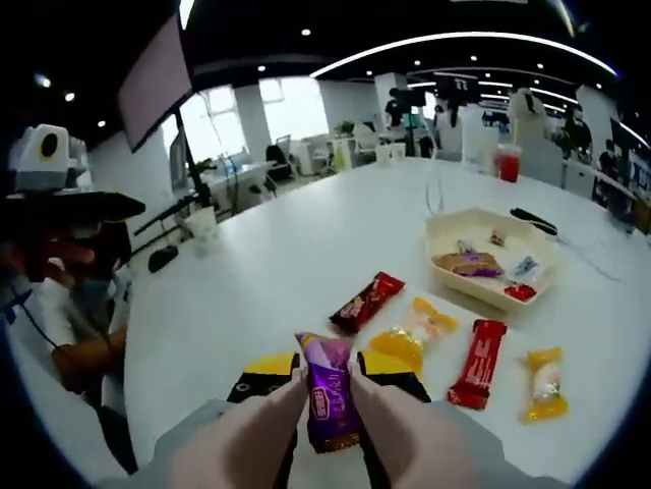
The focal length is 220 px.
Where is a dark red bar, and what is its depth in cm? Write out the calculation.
Pixel: (366, 301)
Edges: (358, 293), (377, 312)
Span in the image = sqrt((377 - 358)^2 + (312 - 293)^2) = 27 px
Actual span ≈ 2.8 cm
Depth = focal length * actual span / span in the image = 220 * 2.8 / 27 = 22.8 cm
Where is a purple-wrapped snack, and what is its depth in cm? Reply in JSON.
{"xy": [328, 392], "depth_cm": 9.4}
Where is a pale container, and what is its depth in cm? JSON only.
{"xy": [448, 226], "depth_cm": 30.0}
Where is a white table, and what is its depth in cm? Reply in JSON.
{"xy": [305, 255], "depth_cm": 33.8}
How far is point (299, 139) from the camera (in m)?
4.778
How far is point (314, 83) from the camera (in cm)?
439.9
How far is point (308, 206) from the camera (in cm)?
53.9
